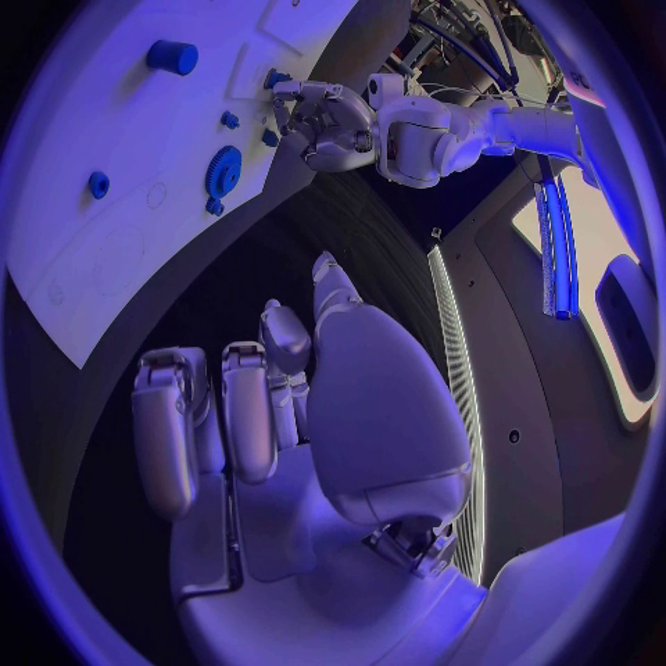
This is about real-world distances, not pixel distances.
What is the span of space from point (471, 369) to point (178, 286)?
181.5cm

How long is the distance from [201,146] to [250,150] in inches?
4.12

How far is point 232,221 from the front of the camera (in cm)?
31.9

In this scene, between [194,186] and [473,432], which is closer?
[194,186]

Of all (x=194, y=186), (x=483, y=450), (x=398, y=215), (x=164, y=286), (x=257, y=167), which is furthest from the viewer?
(x=398, y=215)

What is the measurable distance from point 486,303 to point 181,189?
7.086 feet

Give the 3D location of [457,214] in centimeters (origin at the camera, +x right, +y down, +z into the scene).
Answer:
(207.9, -152.3, 234.7)

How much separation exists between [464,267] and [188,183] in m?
2.628

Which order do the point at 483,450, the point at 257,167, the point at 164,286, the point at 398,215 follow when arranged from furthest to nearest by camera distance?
the point at 398,215
the point at 483,450
the point at 257,167
the point at 164,286

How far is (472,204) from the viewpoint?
217.3 cm

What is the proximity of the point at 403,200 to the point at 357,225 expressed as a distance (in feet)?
5.403

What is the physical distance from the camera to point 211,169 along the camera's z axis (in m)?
0.165

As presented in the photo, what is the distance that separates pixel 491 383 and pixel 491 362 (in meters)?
0.155

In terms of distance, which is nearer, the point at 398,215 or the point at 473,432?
the point at 473,432

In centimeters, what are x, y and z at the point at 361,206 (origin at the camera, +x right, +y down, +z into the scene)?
(35.9, -107.5, 179.1)

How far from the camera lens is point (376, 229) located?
172.2 centimetres

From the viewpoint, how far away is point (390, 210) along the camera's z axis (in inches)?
101.10

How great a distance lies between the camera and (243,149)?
0.200m

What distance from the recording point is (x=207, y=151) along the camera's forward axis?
14.6cm

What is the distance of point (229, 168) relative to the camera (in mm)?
178

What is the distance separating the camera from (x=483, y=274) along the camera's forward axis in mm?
1608

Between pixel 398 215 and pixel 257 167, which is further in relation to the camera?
pixel 398 215

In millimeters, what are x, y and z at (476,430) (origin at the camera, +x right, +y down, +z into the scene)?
(999, 527, 951)
